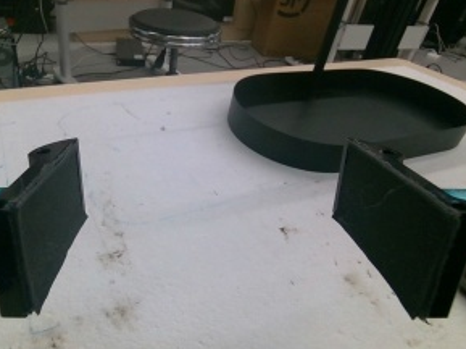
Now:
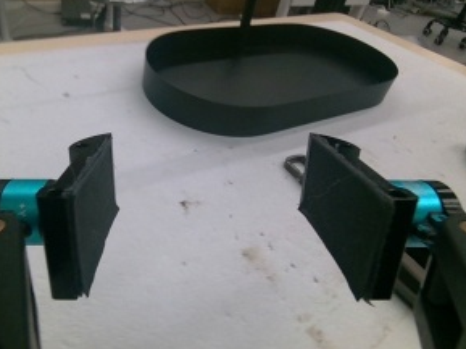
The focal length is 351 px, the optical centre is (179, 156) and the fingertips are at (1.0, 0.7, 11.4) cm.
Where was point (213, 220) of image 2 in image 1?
[312, 246]
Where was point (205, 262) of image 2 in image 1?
[310, 283]
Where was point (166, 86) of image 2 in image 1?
[255, 122]
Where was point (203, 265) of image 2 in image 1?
[309, 286]
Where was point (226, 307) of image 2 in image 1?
[337, 325]
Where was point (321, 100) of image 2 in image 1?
[401, 142]
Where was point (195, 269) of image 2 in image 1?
[303, 288]
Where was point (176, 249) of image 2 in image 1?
[283, 270]
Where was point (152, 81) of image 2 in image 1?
[240, 118]
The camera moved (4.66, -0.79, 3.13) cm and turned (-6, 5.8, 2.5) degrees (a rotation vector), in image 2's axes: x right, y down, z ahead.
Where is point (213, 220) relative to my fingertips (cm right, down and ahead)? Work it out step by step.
Match in image 1: (312, 246)
Lens distortion: small
With the camera's turn undone = (312, 246) rotated by (6, -5.8, -2.5) degrees = (273, 201)
Disparity in x = 273 − 213 = 60 px
Pixels from centre = 273 − 179 = 94 px
Depth = (focal length × move right − pixels from centre × move ahead) ÷ disparity = (351 × 4.66 − 94 × 3.13) ÷ 60 = (1635.66 − 294.22) ÷ 60 = 1341.44 ÷ 60 = 22.4 cm
Right of the camera = (x − centre x) × depth ÷ focal length = (213 − 179) × 22.4 ÷ 351 = 2.2 cm
Down from the camera = (y − centre y) × depth ÷ focal length = (220 − 156) × 22.4 ÷ 351 = 4.1 cm
Offset = (right, down, depth) − fingertips = (2.2, 4.1, 22.4) − (1.0, 0.7, 11.4) = (1.2, 3.4, 11.0) cm
Would the fingertips close on that exact spot? no
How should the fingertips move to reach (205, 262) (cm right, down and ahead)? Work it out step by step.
Match in image 1: (310, 283)
Lens distortion: small
With the camera's turn undone = (310, 283) rotated by (6, -5.8, -2.5) degrees = (272, 235)
Disparity in x = 272 − 205 = 67 px
Pixels from centre = 272 − 179 = 93 px
Depth = (focal length × move right − pixels from centre × move ahead) ÷ disparity = (351 × 4.66 − 93 × 3.13) ÷ 67 = (1635.66 − 291.09) ÷ 67 = 1344.57 ÷ 67 = 20.1 cm
Right of the camera = (x − centre x) × depth ÷ focal length = (205 − 179) × 20.1 ÷ 351 = 1.5 cm
Down from the camera = (y − centre y) × depth ÷ focal length = (262 − 156) × 20.1 ÷ 351 = 6.1 cm
Offset = (right, down, depth) − fingertips = (1.5, 6.1, 20.1) − (1.0, 0.7, 11.4) = (0.5, 5.4, 8.7) cm
Would the fingertips close on that exact spot? no
